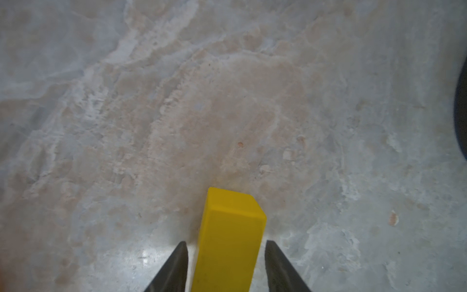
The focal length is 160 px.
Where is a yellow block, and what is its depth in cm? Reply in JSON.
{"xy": [234, 217], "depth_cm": 7.6}
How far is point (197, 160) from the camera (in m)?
0.099
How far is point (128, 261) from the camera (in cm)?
10.2
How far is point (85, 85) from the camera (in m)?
0.090
